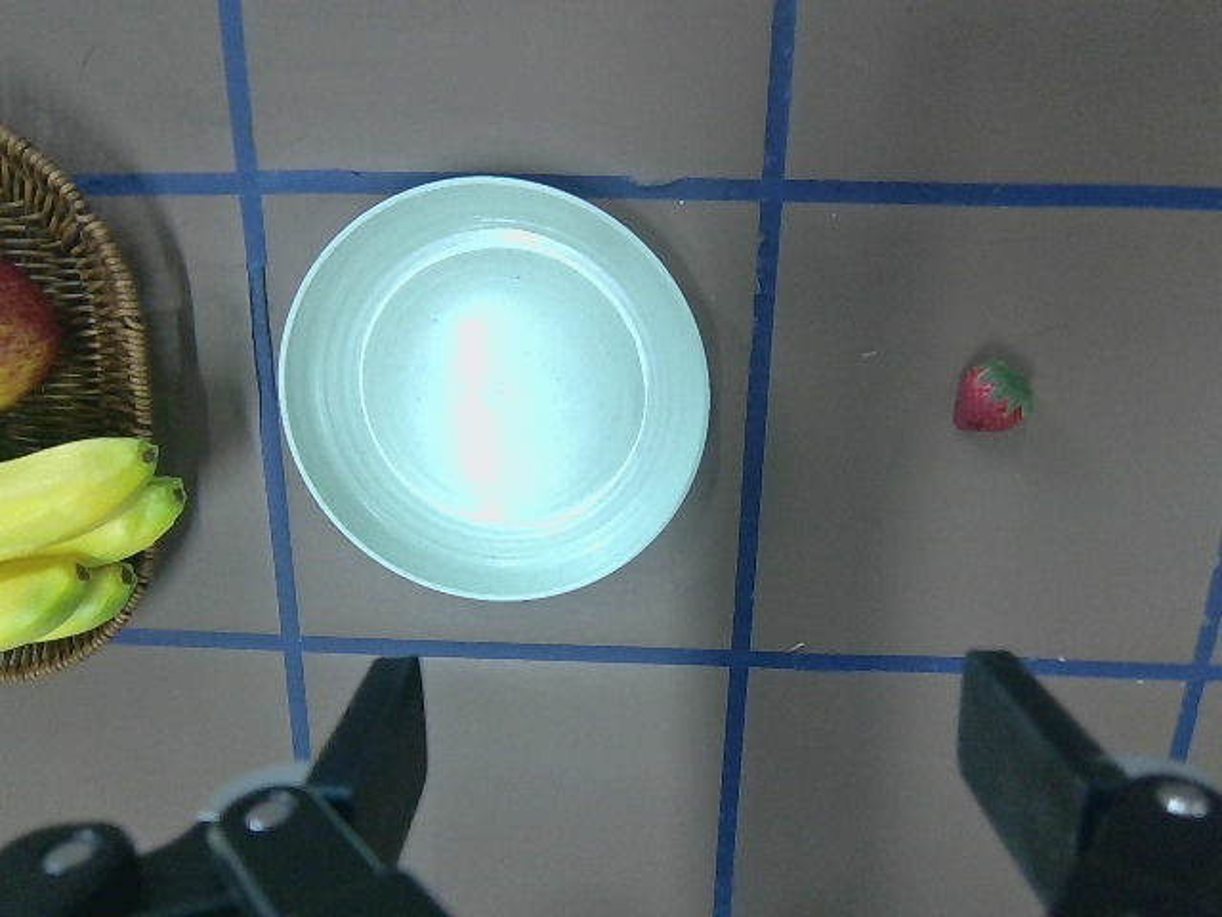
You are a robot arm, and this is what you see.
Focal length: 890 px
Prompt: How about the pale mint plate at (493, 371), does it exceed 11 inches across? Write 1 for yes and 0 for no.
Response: 0

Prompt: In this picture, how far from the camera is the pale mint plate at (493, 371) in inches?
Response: Approximately 16.6 inches.

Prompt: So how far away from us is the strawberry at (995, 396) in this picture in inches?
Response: Approximately 15.6 inches.

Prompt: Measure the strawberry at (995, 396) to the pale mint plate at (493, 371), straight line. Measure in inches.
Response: Approximately 9.0 inches.

